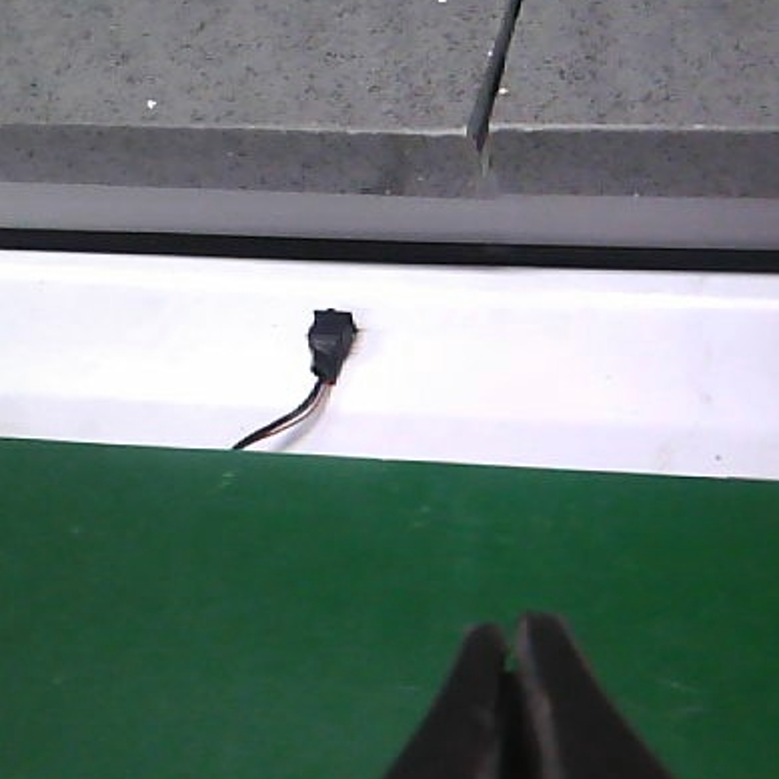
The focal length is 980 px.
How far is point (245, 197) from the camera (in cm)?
53.2
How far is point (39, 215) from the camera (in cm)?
57.6
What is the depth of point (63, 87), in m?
0.515
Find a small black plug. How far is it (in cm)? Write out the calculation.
Position in the image: (331, 337)
Opposite edges: (317, 376), (339, 312)
Span in pixels = sqrt((339 - 317)**2 + (376 - 312)**2) = 68 px
Physical span ~ 3.7 cm
Distance from the camera = focal length * physical span / span in pixels = 980 * 3.7 / 68 = 53.3 cm
